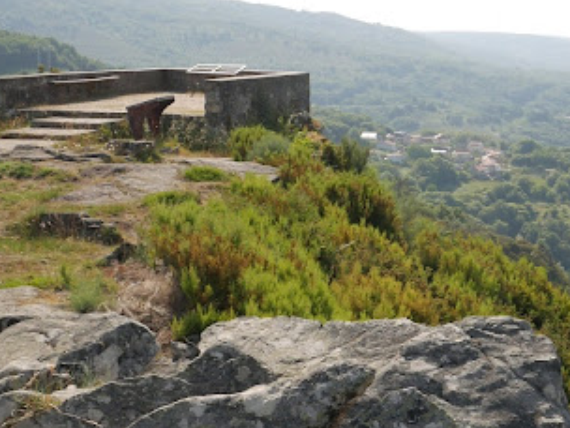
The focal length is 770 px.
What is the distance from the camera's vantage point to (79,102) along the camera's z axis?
2042cm

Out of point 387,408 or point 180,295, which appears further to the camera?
point 180,295

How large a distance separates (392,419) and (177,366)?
6.84 feet

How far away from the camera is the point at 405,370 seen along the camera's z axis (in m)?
4.63

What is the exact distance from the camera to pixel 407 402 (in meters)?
3.69

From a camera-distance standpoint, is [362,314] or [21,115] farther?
[21,115]

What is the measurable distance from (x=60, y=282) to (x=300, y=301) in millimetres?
2395

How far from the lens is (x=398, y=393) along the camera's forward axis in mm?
3755

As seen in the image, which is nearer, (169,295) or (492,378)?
(492,378)

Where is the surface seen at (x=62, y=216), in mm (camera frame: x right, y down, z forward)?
(-2669, 51, 9971)

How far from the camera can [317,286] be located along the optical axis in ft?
25.9

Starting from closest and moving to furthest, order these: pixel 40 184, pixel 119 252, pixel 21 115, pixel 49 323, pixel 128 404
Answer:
pixel 128 404
pixel 49 323
pixel 119 252
pixel 40 184
pixel 21 115

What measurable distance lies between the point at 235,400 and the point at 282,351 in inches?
48.8

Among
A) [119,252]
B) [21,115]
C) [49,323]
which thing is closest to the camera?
[49,323]

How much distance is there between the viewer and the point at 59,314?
6673 millimetres

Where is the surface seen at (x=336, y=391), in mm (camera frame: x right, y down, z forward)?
(268, 930, 3997)

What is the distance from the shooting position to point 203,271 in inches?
295

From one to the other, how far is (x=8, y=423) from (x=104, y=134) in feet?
41.0

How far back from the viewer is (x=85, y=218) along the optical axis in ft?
32.5

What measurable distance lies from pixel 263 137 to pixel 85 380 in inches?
431

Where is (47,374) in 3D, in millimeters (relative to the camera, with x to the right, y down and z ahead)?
(-1464, 1011, 5064)

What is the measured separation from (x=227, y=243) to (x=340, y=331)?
2.76m

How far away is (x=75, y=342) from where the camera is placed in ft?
18.1
